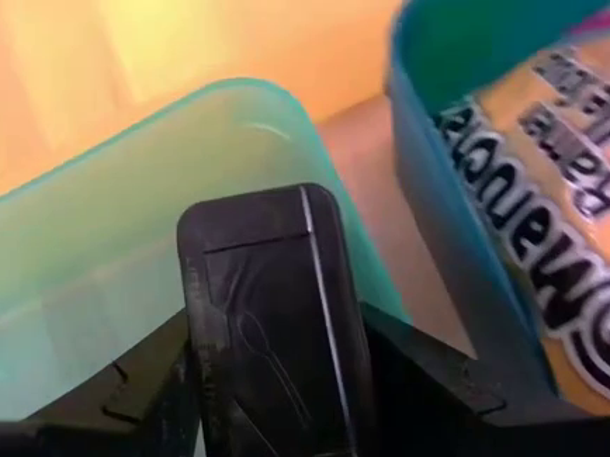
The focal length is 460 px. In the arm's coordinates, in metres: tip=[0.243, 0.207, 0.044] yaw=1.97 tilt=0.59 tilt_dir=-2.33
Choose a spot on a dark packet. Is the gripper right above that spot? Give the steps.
Dark packet: pixel (280, 338)
Going straight down, the gripper lands at: (286, 328)
Gap right in the image ≈ 0.004 m
Gap up in the image ≈ -0.002 m
Image right, in the arm's axes = (cos(yaw), sin(yaw)) = (cos(1.97), sin(1.97)) = (-0.389, 0.921)
Image up, in the arm's axes = (-sin(yaw), cos(yaw)) = (-0.921, -0.389)
Move = gap right × image right + gap up × image up = 0.004 × (-0.389, 0.921) + (-0.002) × (-0.921, -0.389) = (0.000, 0.004) m
New position = tip + move = (0.243, 0.207) + (0.000, 0.004) = (0.243, 0.211) m
Distance to move = √(0.000² + 0.004²) = 0.004 m
Lined up (within 0.02 m)? 0.004 < 0.02, so yes
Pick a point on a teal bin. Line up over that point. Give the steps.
Teal bin: pixel (76, 267)
Going straight down, the gripper lands at: (286, 328)
Gap right in the image ≈ -0.094 m
Gap up in the image ≈ 0.026 m
Image right, in the arm's axes = (cos(yaw), sin(yaw)) = (cos(1.97), sin(1.97)) = (-0.389, 0.921)
Image up, in the arm's axes = (-sin(yaw), cos(yaw)) = (-0.921, -0.389)
Move = gap right × image right + gap up × image up = -0.094 × (-0.389, 0.921) + 0.026 × (-0.921, -0.389) = (0.013, -0.097) m
New position = tip + move = (0.243, 0.207) + (0.013, -0.097) = (0.256, 0.110) m
Distance to move = √(0.013² + (-0.097)²) = 0.098 m
Already lined up (within 0.02 m)? 0.098 ≥ 0.02, so no
